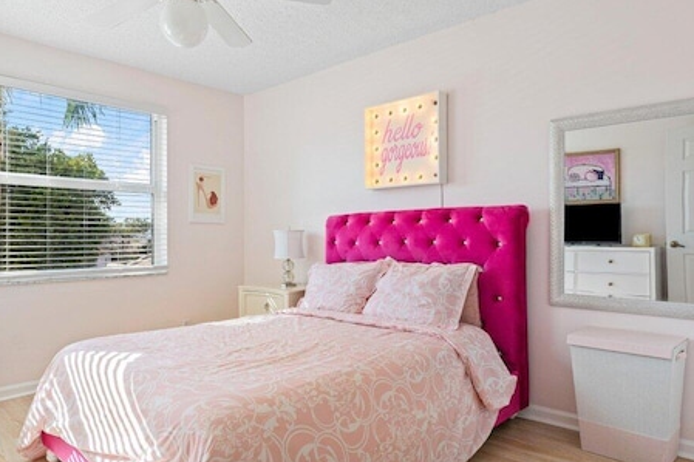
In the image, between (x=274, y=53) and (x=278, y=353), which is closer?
(x=278, y=353)

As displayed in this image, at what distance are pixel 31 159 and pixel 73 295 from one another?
3.43ft

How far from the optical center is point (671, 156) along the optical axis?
2.69m

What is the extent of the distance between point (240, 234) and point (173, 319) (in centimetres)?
108

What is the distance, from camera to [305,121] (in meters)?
4.32

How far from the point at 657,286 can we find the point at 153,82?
388 centimetres

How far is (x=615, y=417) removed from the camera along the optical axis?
8.30 ft

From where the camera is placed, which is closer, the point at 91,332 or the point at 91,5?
the point at 91,5

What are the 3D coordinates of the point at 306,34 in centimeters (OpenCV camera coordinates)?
(-29, -135, 344)

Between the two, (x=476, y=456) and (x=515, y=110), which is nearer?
(x=476, y=456)

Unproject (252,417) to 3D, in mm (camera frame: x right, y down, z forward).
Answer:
(-302, 596, 1515)

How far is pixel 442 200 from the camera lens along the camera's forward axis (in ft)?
11.4

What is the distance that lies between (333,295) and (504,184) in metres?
1.29

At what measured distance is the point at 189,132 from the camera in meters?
4.37

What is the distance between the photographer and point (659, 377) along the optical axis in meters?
2.42

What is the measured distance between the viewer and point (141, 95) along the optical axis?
4.02 m

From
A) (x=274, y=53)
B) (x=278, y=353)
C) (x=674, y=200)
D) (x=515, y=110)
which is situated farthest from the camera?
(x=274, y=53)

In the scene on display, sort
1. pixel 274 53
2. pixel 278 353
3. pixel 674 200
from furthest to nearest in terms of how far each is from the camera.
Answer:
pixel 274 53, pixel 674 200, pixel 278 353

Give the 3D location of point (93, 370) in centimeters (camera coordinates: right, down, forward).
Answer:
(-110, 60, 201)

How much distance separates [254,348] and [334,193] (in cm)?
202

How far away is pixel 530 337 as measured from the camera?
10.1ft

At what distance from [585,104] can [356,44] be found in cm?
159

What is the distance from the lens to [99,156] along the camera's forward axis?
12.4ft
